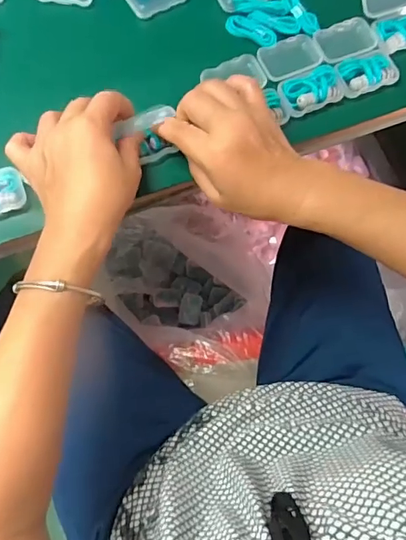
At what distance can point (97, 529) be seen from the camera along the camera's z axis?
0.43 m

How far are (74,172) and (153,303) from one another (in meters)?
0.56

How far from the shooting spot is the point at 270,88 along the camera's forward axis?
412 millimetres

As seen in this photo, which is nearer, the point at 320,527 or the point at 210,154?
the point at 320,527

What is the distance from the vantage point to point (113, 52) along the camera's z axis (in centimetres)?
47.5

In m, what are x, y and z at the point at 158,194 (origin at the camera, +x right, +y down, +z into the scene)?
(-0.039, -0.066, 0.400)

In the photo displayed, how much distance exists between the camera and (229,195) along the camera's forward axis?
35.6 cm

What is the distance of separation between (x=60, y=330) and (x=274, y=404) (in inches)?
8.42

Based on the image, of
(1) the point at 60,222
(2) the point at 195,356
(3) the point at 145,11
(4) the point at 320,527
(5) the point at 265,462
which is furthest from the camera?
(2) the point at 195,356

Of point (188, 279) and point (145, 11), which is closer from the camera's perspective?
point (145, 11)

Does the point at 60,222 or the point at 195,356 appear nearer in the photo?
the point at 60,222

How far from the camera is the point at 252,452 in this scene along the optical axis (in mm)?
377

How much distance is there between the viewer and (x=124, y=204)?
0.33 meters

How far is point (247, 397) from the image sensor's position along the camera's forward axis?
441 millimetres

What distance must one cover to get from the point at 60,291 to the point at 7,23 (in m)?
0.30

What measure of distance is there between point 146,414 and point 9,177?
26.8cm

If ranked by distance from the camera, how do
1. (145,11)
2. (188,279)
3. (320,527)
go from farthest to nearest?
(188,279)
(145,11)
(320,527)

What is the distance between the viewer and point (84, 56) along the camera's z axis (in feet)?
1.55

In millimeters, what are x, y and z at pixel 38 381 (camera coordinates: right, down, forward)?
(-102, 69, 286)

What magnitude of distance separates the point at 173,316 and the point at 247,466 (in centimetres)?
51.3

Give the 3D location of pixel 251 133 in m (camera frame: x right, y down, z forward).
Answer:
(0.036, -0.101, 0.339)

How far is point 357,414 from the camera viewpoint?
1.340 feet

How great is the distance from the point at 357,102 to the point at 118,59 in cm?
24.6
